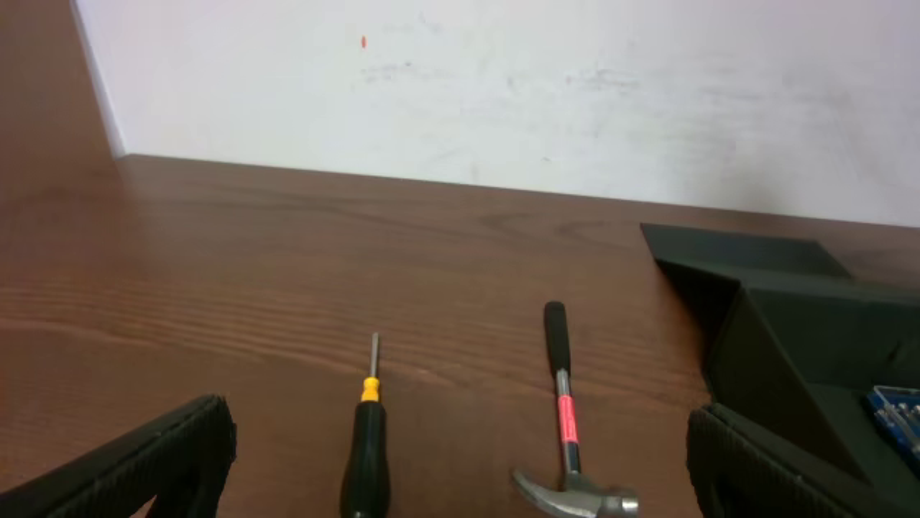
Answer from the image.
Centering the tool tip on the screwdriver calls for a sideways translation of 5.3 centimetres to the left.
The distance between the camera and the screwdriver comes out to 24.7 centimetres.
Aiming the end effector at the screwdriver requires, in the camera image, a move down.
